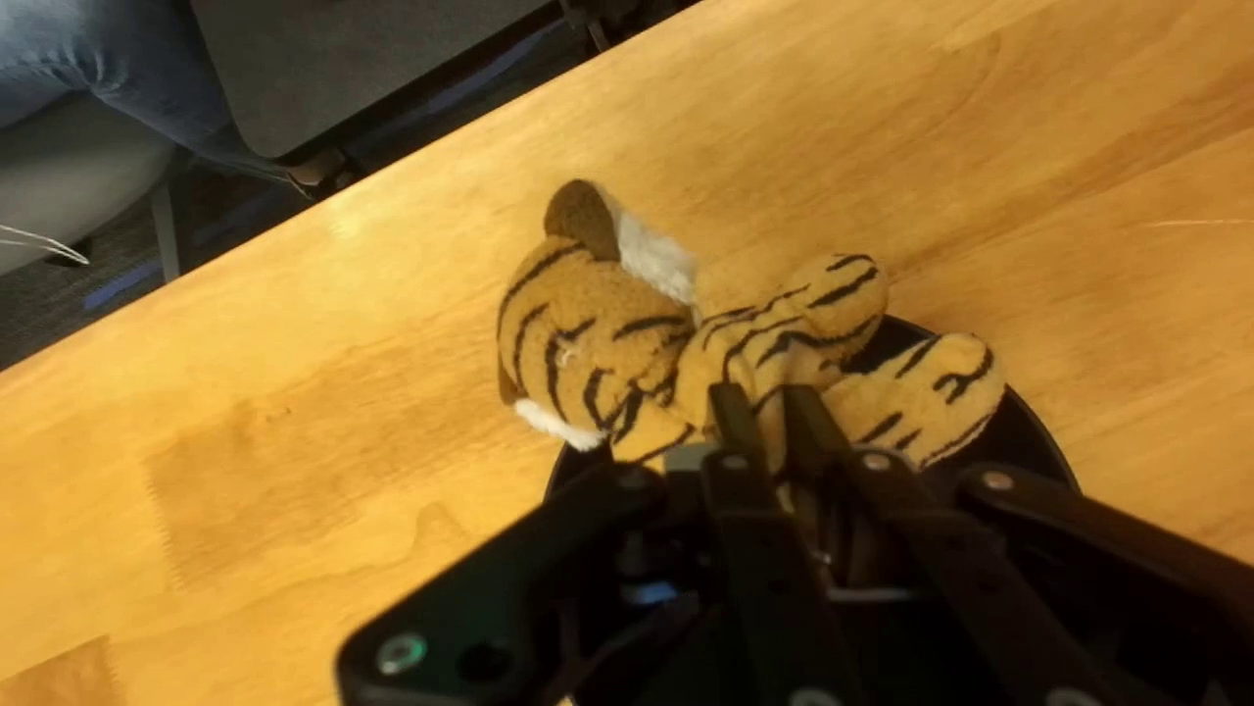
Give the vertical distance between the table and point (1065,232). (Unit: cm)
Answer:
Relative to the table, the height of point (1065,232) is 0 centimetres.
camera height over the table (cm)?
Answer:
The lens's height over the table is 30 centimetres.
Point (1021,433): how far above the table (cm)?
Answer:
Point (1021,433) is 6 centimetres above the table.
